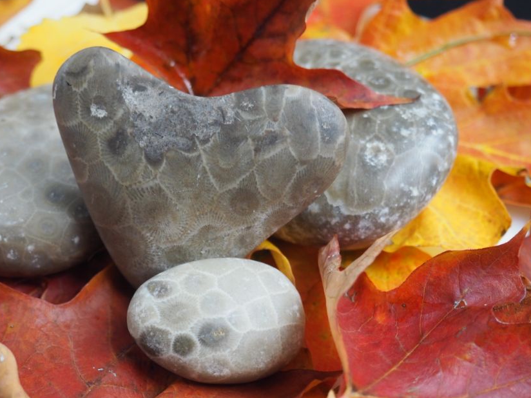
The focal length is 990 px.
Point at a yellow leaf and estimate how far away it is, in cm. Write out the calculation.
Pixel: (77, 37)
Edges: (20, 49), (147, 9)
Apparent size = sqrt((147 - 20)^2 + (49 - 9)^2) = 133 px
Physical size ≈ 3.2 cm
Distance = focal length * physical size / apparent size = 990 * 3.2 / 133 = 23.8 cm
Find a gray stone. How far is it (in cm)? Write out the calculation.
Pixel: (190, 160)
Edges: (66, 146), (335, 176)
Apparent size = sqrt((335 - 66)^2 + (176 - 146)^2) = 271 px
Physical size ≈ 4.6 cm
Distance = focal length * physical size / apparent size = 990 * 4.6 / 271 = 16.8 cm
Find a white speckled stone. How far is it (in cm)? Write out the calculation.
Pixel: (377, 151)
Edges: (359, 247), (395, 61)
Apparent size = sqrt((395 - 359)^2 + (247 - 61)^2) = 189 px
Physical size ≈ 3.6 cm
Distance = focal length * physical size / apparent size = 990 * 3.6 / 189 = 18.9 cm
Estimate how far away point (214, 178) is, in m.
0.17
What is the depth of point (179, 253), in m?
0.18
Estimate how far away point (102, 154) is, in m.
0.17
